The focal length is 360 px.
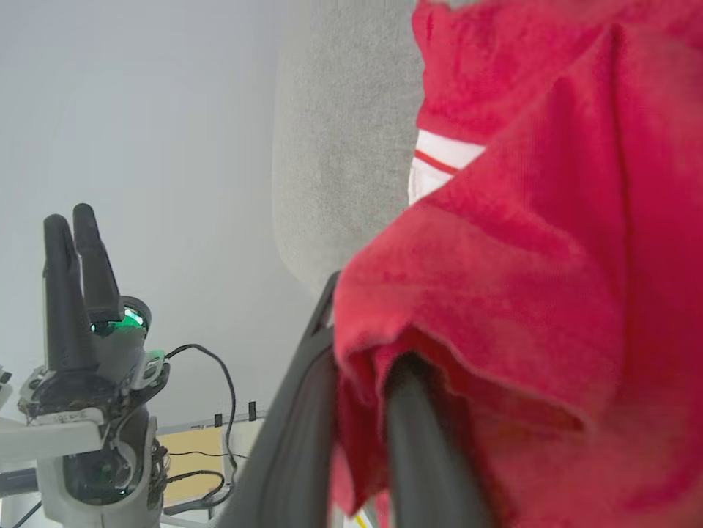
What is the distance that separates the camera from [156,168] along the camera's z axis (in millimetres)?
605

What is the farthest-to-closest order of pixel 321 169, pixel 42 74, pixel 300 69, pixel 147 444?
pixel 42 74
pixel 300 69
pixel 321 169
pixel 147 444

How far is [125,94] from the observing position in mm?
548

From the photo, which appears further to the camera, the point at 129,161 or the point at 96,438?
the point at 129,161

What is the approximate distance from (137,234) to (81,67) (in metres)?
0.27

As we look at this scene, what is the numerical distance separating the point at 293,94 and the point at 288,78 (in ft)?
0.09

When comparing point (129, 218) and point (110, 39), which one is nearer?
point (110, 39)

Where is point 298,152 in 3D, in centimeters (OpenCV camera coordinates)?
(-5.3, -11.1, 35.7)

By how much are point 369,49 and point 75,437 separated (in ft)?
0.93

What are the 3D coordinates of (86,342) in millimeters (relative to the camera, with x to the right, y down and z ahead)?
(-148, 44, 198)

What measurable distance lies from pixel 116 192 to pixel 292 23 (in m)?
0.43

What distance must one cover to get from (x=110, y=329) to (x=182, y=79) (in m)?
0.46

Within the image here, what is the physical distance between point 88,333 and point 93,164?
0.51 m

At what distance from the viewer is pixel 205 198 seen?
0.65 meters

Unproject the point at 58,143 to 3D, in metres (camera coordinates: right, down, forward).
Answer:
(-0.462, -0.191, 0.554)

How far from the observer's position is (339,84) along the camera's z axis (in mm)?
269

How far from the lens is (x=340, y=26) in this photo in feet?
0.87

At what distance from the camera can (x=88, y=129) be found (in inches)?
21.89

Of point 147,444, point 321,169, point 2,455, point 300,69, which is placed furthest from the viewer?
point 300,69

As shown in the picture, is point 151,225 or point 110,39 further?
point 151,225

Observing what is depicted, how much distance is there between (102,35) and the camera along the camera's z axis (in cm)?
50.9

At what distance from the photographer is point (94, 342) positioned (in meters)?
0.20

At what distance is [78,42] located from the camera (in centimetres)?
50.6
